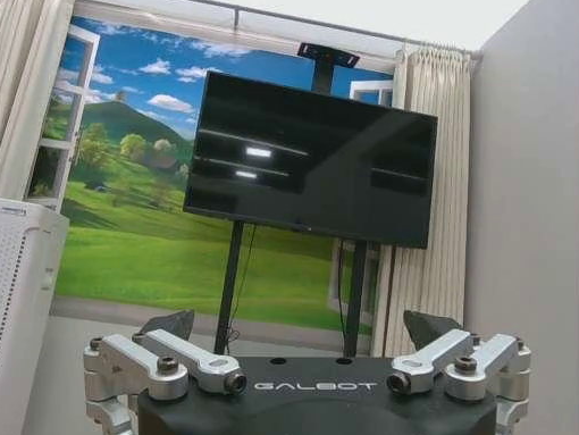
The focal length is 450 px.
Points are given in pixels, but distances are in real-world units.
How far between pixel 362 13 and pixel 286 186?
934 millimetres

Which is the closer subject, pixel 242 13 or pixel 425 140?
pixel 425 140

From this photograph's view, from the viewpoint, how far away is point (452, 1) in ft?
6.146

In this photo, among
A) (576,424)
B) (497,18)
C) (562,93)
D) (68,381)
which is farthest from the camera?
(497,18)

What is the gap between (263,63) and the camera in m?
2.049

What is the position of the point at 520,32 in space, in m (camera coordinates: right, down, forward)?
(0.930, -0.747, 1.803)

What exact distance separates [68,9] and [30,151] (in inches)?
25.64

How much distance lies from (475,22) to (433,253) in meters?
1.046

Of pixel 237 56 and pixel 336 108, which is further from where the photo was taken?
pixel 237 56

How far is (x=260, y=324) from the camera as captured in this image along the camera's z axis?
1.862 metres

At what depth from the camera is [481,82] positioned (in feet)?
6.603

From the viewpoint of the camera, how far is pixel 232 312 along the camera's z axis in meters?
1.854

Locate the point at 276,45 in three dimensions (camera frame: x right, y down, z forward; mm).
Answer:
(-62, -796, 2060)

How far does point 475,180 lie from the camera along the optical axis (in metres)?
1.959

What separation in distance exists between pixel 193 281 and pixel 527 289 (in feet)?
4.138

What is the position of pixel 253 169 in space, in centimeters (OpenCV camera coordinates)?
(-13.7, -18.1, 169.1)

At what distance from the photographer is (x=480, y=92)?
201.2cm

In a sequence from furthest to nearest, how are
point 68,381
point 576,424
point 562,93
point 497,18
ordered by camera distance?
point 497,18 > point 68,381 > point 562,93 > point 576,424

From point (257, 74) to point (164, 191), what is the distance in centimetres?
68.4

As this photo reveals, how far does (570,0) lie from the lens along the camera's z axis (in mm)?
1550

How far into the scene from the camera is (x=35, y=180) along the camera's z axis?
1.821m

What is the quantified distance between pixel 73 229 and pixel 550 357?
1795 mm

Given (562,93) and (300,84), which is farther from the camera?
(300,84)
